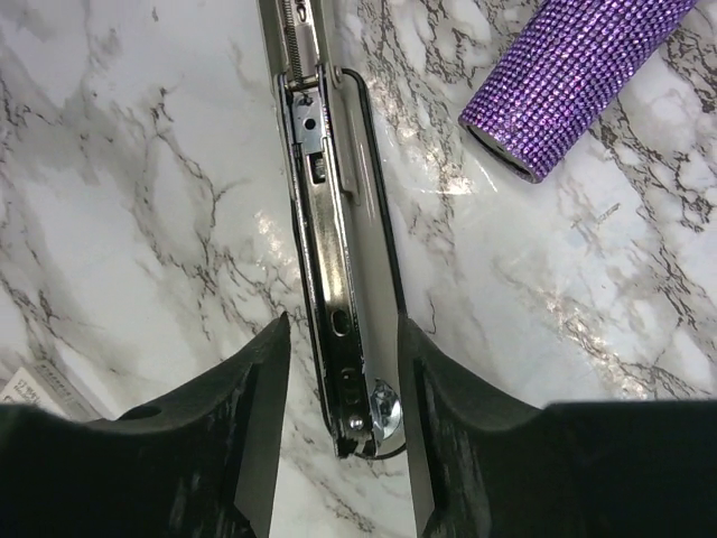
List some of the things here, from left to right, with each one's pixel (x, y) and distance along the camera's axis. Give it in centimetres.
1. small white box: [40, 385]; 20.8 cm
2. purple rhinestone cylinder: [573, 57]; 12.9 cm

